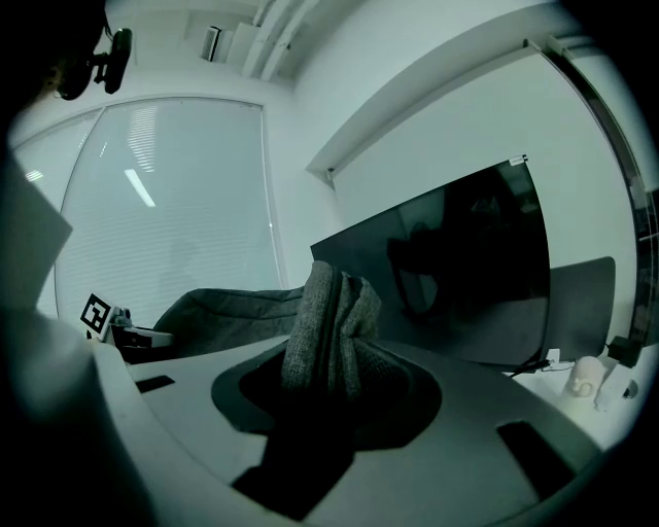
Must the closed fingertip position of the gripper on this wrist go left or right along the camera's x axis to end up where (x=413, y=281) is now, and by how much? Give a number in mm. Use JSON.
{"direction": "right", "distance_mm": 186}

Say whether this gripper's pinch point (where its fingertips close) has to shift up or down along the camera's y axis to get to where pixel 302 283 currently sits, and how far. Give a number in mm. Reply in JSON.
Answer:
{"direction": "down", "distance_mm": 62}

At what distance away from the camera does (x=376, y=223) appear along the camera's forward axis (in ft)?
1.158

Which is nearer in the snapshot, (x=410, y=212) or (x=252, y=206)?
(x=410, y=212)

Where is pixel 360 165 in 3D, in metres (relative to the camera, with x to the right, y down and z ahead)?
(0.173, -0.534, 0.775)

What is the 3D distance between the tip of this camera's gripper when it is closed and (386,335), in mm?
360

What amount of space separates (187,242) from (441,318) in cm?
91.1

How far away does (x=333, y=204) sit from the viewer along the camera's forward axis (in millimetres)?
996

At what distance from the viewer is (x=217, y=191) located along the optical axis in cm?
63.8

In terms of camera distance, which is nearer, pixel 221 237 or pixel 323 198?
pixel 221 237

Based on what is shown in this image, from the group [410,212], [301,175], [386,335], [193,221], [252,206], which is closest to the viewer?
[410,212]

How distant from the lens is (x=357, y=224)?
0.399 m

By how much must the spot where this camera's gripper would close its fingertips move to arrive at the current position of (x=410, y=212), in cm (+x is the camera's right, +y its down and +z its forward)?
(16.8, -15.1, 17.7)

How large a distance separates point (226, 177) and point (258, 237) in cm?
37.5

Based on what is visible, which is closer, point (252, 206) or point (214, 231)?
point (214, 231)

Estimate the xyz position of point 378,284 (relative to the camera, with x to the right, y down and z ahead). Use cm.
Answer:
(12.4, 6.0, 38.4)

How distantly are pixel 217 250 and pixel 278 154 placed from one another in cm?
67.5

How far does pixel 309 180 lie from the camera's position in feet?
3.038

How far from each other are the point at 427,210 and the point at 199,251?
81.8cm

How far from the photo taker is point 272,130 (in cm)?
82.2

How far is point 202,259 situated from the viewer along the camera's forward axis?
22.39 inches

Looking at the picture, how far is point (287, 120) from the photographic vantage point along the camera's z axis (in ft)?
2.967

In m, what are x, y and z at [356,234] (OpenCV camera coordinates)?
(0.073, -0.073, 0.409)

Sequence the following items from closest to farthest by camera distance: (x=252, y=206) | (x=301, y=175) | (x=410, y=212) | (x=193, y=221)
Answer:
(x=410, y=212)
(x=193, y=221)
(x=252, y=206)
(x=301, y=175)

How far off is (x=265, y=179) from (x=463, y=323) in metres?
1.023

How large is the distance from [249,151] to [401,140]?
2.717ft

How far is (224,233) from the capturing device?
2.105 feet
